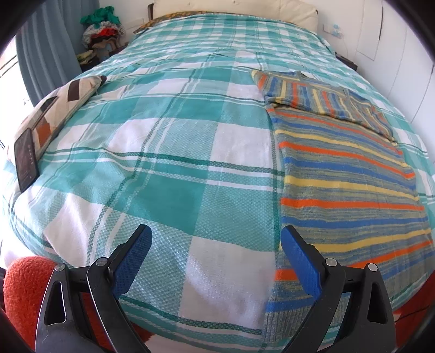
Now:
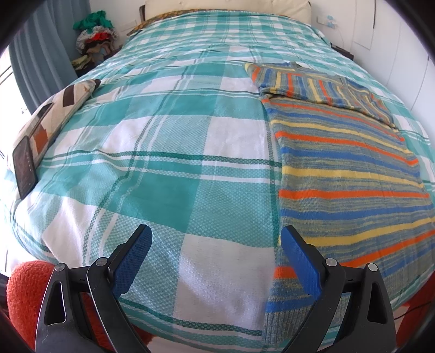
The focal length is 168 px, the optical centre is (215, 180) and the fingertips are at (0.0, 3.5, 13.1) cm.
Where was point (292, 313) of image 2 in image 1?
[290, 313]
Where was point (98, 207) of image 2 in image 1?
[105, 206]
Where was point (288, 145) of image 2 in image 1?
[291, 155]
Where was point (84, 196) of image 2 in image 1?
[89, 194]
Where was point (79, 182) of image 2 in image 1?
[84, 180]
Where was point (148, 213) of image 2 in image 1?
[155, 214]
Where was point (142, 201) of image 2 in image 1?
[149, 202]
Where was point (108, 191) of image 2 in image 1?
[114, 190]
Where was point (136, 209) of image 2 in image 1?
[144, 210]
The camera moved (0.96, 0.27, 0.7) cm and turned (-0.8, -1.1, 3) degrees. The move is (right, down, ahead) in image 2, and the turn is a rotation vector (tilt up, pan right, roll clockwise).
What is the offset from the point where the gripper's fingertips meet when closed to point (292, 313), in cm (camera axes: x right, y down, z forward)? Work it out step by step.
Same point in image 1: (290, 313)
Lens distortion: too large to triangulate
Depth ~ 8.8 cm
Right of the camera ~ 5.9 cm
Down from the camera ~ 10.1 cm
Offset = (right, down, depth) - fingertips = (5.9, 10.1, 8.8) - (0.0, 3.5, 13.1) = (5.9, 6.6, -4.3) cm
Between the fingers? no
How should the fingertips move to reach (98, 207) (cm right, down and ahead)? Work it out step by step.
Same point in image 1: (105, 206)
Lens distortion: too large to triangulate
Depth ~ 13.6 cm
Right of the camera ~ -11.6 cm
Down from the camera ~ 2.7 cm
Offset = (right, down, depth) - fingertips = (-11.6, 2.7, 13.6) - (0.0, 3.5, 13.1) = (-11.6, -0.8, 0.5) cm
Between the fingers? no
